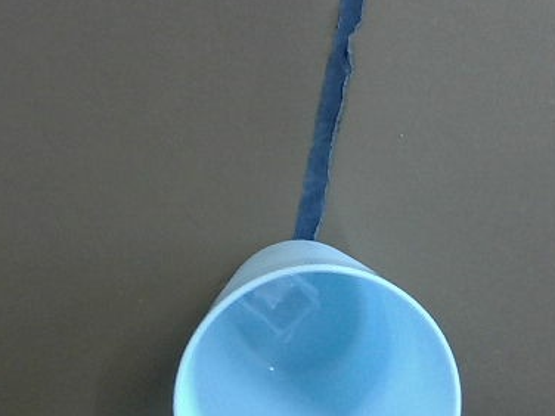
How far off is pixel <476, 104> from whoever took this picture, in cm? 25.9 cm
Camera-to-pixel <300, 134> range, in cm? 25.9 cm
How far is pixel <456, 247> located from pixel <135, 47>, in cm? 14.5 cm
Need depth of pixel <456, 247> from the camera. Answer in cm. 26.7 cm
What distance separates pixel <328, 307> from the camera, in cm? 26.5 cm
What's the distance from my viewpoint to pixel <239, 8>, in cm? 25.0 cm
